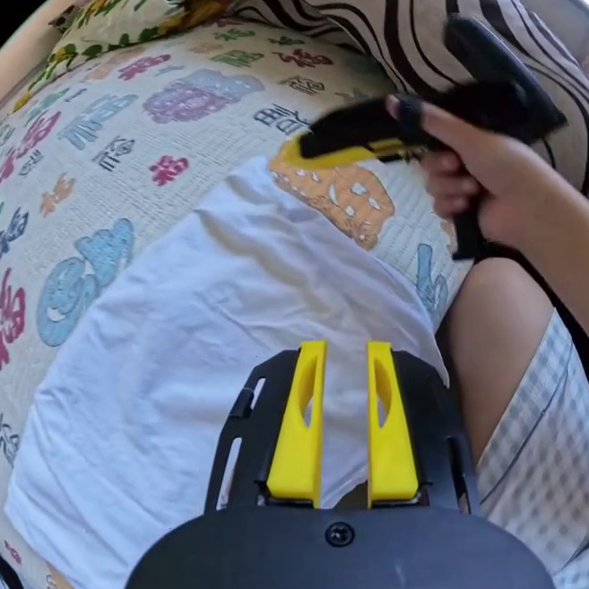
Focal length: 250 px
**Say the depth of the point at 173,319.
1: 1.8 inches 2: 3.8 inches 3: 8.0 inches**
3: 8.0 inches

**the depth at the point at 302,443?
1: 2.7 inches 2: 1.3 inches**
1: 2.7 inches

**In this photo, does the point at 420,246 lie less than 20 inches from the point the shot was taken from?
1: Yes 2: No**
1: Yes

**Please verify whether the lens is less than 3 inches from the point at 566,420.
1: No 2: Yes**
1: No

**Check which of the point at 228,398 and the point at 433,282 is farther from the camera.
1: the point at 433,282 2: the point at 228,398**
1: the point at 433,282

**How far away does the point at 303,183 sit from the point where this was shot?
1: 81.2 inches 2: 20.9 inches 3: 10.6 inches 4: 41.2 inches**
3: 10.6 inches

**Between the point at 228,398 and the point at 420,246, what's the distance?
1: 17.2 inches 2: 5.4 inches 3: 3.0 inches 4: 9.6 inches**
4: 9.6 inches

